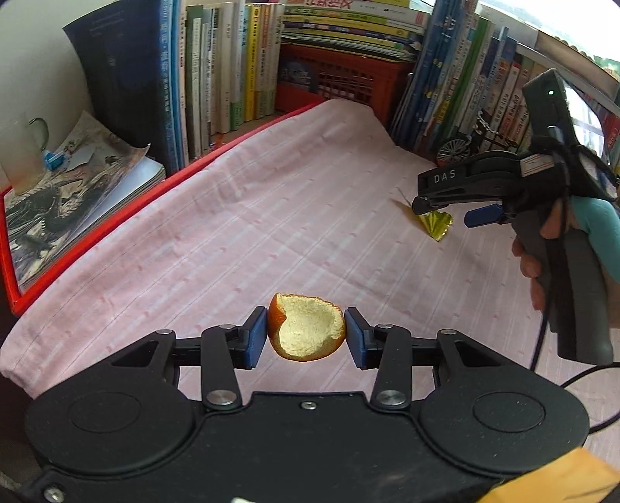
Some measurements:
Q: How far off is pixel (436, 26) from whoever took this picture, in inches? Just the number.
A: 11.5
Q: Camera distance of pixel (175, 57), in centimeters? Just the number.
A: 25.1
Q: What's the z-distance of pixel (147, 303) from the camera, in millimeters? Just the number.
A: 226
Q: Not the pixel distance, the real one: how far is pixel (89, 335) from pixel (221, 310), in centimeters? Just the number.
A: 13.0
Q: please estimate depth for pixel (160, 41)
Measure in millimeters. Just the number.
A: 214
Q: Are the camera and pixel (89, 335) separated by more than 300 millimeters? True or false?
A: False
